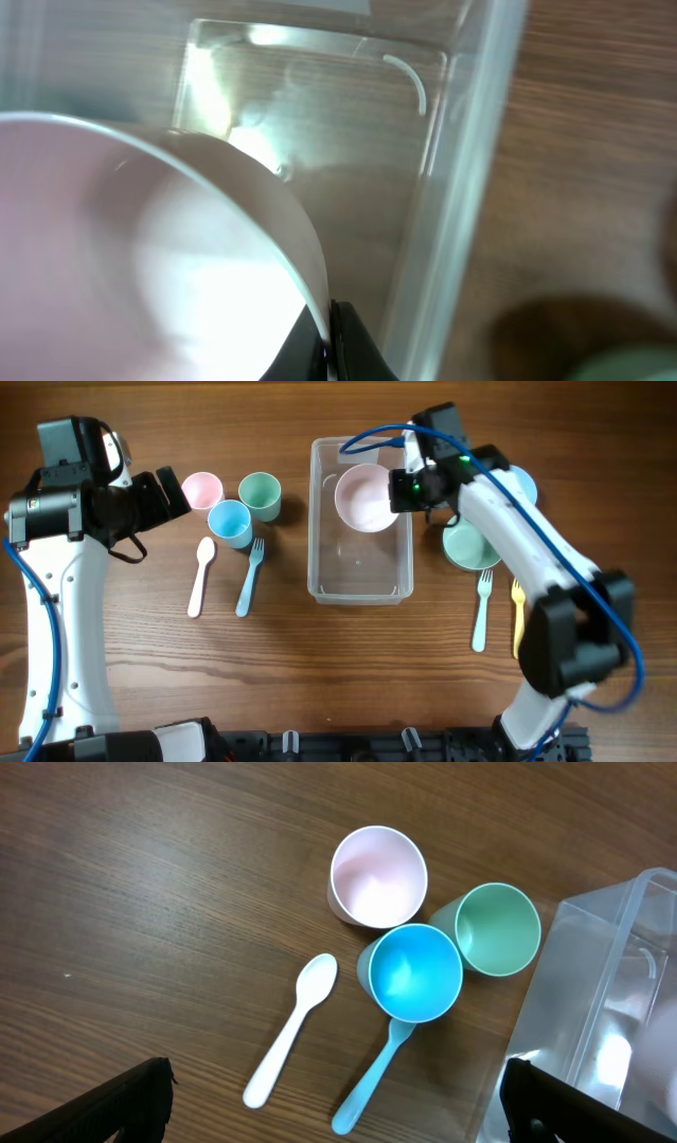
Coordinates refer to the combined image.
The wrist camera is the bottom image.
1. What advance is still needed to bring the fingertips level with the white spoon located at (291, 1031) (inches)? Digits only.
7.3
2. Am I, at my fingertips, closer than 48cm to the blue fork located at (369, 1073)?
yes
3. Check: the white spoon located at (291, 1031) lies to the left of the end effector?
yes
